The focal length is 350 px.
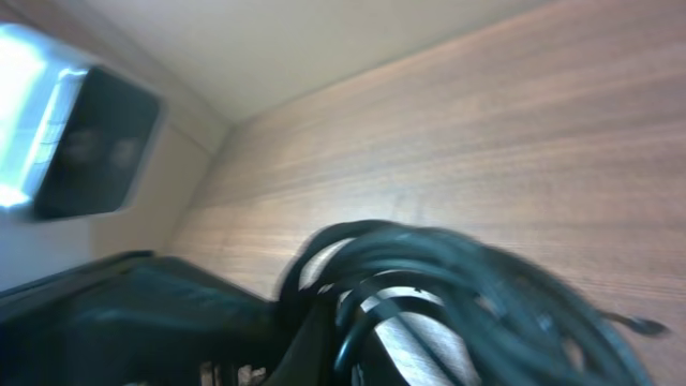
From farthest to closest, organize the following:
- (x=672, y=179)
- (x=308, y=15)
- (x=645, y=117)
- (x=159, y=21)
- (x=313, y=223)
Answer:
(x=159, y=21)
(x=308, y=15)
(x=313, y=223)
(x=645, y=117)
(x=672, y=179)

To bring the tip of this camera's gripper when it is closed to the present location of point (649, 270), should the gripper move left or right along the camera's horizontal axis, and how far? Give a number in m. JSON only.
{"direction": "right", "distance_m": 0.225}

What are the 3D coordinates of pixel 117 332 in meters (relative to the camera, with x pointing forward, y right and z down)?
(0.083, -0.054, 0.034)

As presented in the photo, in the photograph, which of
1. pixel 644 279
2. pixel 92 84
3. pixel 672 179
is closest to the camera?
pixel 92 84

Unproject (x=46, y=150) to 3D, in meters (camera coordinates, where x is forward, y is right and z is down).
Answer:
(0.083, -0.071, -0.010)

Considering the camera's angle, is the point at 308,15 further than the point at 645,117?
Yes

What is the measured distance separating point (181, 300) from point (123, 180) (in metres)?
0.043

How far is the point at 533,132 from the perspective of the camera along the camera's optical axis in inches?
14.53

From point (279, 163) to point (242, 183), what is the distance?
0.108 m

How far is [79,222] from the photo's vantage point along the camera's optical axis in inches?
4.21

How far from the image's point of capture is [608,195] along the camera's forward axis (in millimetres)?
292

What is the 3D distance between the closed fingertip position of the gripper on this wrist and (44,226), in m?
0.085

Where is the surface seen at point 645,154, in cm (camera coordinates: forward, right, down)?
(29.0, 25.9, -3.1)

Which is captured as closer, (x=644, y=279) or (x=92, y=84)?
(x=92, y=84)

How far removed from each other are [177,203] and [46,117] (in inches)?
32.56

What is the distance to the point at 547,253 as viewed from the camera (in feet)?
0.978

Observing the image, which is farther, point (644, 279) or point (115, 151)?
point (644, 279)

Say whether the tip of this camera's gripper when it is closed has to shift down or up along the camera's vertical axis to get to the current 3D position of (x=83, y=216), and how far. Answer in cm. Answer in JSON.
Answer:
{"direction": "up", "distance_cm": 2.8}

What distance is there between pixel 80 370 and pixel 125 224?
796 millimetres

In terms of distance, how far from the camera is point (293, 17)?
2.001 ft

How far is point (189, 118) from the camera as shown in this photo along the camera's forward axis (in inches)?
34.35

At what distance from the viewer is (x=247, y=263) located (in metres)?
0.576

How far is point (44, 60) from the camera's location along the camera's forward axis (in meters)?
0.083

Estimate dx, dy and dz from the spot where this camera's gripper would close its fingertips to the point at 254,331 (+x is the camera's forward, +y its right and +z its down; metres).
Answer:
(0.001, -0.023, 0.004)

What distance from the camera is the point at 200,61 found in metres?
0.771

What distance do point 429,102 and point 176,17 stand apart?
1.749 feet

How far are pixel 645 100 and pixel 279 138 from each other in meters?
0.594
